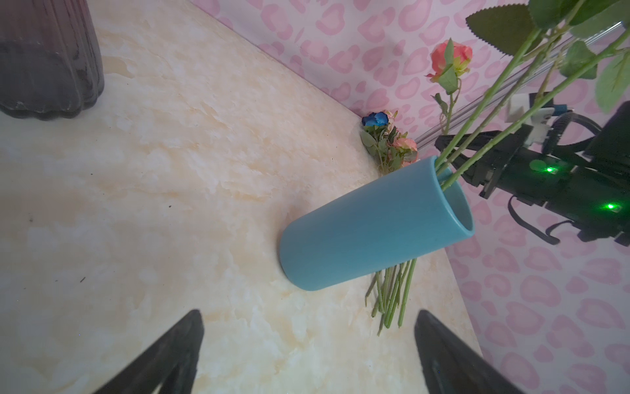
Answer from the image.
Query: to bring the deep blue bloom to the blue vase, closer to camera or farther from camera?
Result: closer
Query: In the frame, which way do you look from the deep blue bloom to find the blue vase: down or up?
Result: down
